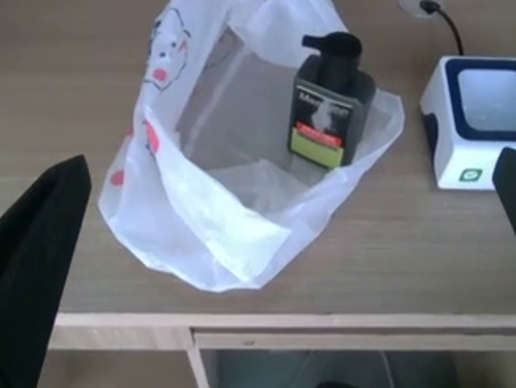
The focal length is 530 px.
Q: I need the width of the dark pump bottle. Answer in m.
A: roughly 0.06 m
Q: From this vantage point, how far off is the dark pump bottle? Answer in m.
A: roughly 0.42 m
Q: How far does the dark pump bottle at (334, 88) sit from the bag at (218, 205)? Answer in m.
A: roughly 0.14 m
